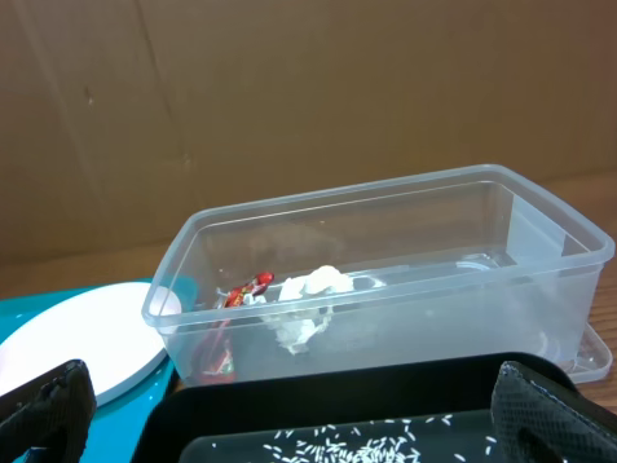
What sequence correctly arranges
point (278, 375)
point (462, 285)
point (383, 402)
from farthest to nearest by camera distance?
point (278, 375) → point (383, 402) → point (462, 285)

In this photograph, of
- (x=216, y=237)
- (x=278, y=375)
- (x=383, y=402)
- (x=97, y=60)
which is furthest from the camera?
(x=97, y=60)

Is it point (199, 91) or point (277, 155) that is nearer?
point (199, 91)

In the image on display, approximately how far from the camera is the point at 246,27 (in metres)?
0.52

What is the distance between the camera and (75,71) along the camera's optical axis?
532mm

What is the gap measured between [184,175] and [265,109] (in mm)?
153

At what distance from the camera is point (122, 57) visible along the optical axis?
0.53 metres

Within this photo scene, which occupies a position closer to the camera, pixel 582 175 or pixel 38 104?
pixel 38 104

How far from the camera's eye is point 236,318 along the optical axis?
27.8 centimetres

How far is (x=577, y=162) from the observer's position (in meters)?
0.63

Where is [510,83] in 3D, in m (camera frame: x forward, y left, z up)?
(0.571, -0.270, 0.199)

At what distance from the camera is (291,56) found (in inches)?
21.28

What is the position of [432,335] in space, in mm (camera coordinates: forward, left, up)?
(297, -86, -73)

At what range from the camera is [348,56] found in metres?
0.54

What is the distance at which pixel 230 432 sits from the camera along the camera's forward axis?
11.83 inches

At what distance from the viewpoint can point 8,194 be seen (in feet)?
1.98

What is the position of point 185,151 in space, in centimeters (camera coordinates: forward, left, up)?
(58.9, 17.5, 11.3)

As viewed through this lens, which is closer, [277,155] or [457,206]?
[457,206]

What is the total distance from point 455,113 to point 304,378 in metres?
0.45

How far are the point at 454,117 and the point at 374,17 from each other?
174mm

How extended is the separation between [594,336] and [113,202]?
0.60 m

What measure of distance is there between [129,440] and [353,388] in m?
0.17

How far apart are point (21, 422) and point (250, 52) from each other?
21.11 inches
